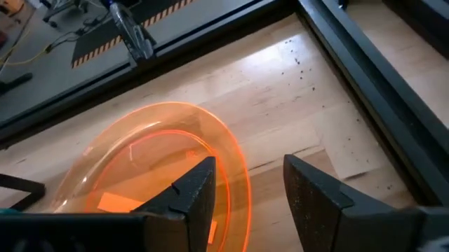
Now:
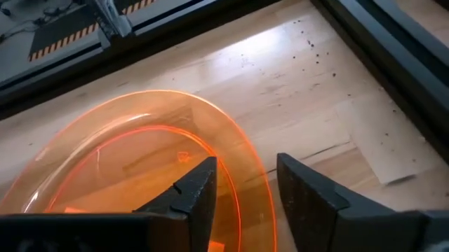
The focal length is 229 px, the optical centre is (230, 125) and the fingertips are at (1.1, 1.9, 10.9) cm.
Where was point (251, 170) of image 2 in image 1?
[240, 167]
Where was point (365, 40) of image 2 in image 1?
[336, 62]
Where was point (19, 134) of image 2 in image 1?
[70, 135]
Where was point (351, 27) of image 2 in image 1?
[326, 48]
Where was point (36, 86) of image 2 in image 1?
[82, 99]
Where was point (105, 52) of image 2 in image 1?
[133, 71]
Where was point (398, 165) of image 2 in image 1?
[355, 164]
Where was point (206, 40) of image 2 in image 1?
[214, 58]
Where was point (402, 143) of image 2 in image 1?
[360, 146]
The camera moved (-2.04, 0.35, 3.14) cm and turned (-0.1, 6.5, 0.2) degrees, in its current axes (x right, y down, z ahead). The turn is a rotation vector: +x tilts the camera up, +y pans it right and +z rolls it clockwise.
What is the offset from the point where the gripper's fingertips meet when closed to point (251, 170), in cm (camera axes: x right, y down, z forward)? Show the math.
Same point in image 1: (240, 167)
Lens distortion: small
Without the rotation = (240, 167) rotated by (0.1, -6.5, -0.2) degrees = (214, 167)
Disparity in x = 214 - 251 = -37 px
Pixels from centre = 214 - 230 = -16 px
Depth = (focal length · move right - pixels from centre · move ahead) / disparity = (229 · (-2.04) - (-16) · 3.14) / (-37) = (-467.16 - (-50.24)) / (-37) = -416.92 / (-37) = 11.3 cm
Right of the camera = (x - centre x) · depth / focal length = (251 - 230) · 11.3 / 229 = 1.0 cm
Down from the camera = (y - centre y) · depth / focal length = (170 - 125) · 11.3 / 229 = 2.2 cm
From the fingertips = (right, down, depth) - fingertips = (1.0, 2.2, 11.3) - (1.1, 1.9, 10.9) = (-0.1, 0.3, 0.4) cm
Between the fingers? yes
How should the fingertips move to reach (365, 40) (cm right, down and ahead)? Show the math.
Same point in image 1: (336, 62)
Lens distortion: small
Without the rotation = (336, 62) rotated by (0.1, -6.5, -0.2) degrees = (306, 64)
Disparity in x = 306 - 365 = -59 px
Pixels from centre = 306 - 230 = 76 px
Depth = (focal length · move right - pixels from centre · move ahead) / disparity = (229 · (-2.04) - 76 · 3.14) / (-59) = (-467.16 - 238.64) / (-59) = -705.8 / (-59) = 12.0 cm
Right of the camera = (x - centre x) · depth / focal length = (365 - 230) · 12.0 / 229 = 7.1 cm
Down from the camera = (y - centre y) · depth / focal length = (40 - 125) · 12.0 / 229 = -4.5 cm
From the fingertips = (right, down, depth) - fingertips = (7.1, -4.5, 12.0) - (1.1, 1.9, 10.9) = (6.0, -6.4, 1.1) cm
Between the fingers? no
